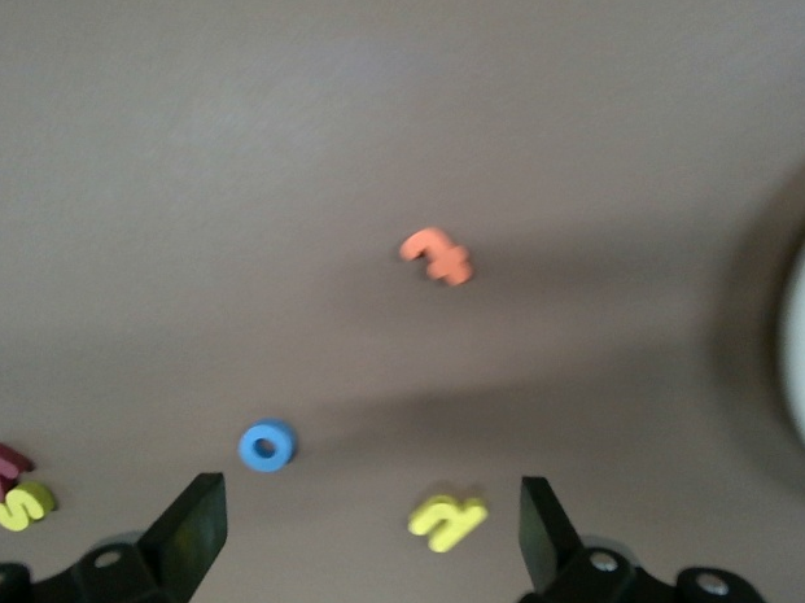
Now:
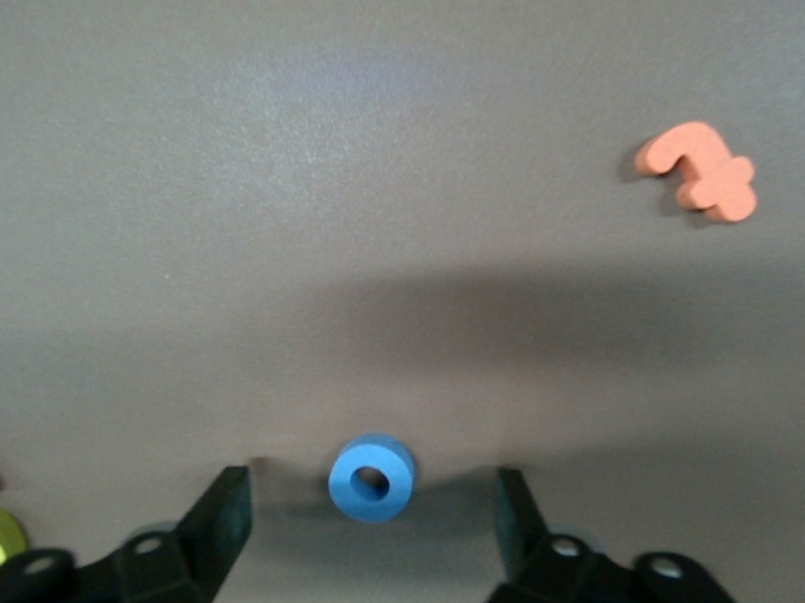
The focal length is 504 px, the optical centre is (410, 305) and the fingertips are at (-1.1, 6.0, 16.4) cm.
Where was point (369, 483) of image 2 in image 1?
[264, 448]
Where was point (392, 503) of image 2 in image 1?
[279, 458]
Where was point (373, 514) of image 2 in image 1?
[267, 465]
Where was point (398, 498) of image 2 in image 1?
[280, 455]
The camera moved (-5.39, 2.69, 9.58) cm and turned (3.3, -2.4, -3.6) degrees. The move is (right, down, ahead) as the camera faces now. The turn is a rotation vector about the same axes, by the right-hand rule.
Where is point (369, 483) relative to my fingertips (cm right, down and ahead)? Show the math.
Match in image 1: (264, 448)
Lens distortion: small
Corrected for the turn = (264, 448) rotated by (-3.3, 2.4, 3.6) degrees = (275, 469)
Parallax in x = 275 - 369 = -94 px
Pixels from centre = 275 - 410 = -135 px
Depth = (focal length * move right - pixels from centre * move ahead) / parallax = (504 * (-5.39) - (-135) * 9.58) / (-94) = (-2716.56 - (-1293.3)) / (-94) = -1423.26 / (-94) = 15.1 cm
Right of the camera = (x - centre x) * depth / focal length = (369 - 410) * 15.1 / 504 = -1.2 cm
Down from the camera = (y - centre y) * depth / focal length = (483 - 305) * 15.1 / 504 = 5.3 cm
From the fingertips = (right, down, depth) - fingertips = (-1.2, 5.3, 15.1) - (-1.1, 6.0, 16.4) = (-0.1, -0.7, -1.3) cm
Is that point where the fingertips would close? yes
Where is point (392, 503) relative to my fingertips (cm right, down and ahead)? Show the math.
Match in image 1: (279, 458)
Lens distortion: small
Corrected for the turn = (279, 458) rotated by (-3.3, 2.4, 3.6) degrees = (289, 480)
Parallax in x = 289 - 392 = -103 px
Pixels from centre = 289 - 410 = -121 px
Depth = (focal length * move right - pixels from centre * move ahead) / parallax = (504 * (-5.39) - (-121) * 9.58) / (-103) = (-2716.56 - (-1159.18)) / (-103) = -1557.38 / (-103) = 15.1 cm
Right of the camera = (x - centre x) * depth / focal length = (392 - 410) * 15.1 / 504 = -0.5 cm
Down from the camera = (y - centre y) * depth / focal length = (503 - 305) * 15.1 / 504 = 5.9 cm
From the fingertips = (right, down, depth) - fingertips = (-0.5, 5.9, 15.1) - (-1.1, 6.0, 16.4) = (0.6, -0.1, -1.3) cm
Is that point where the fingertips would close? yes
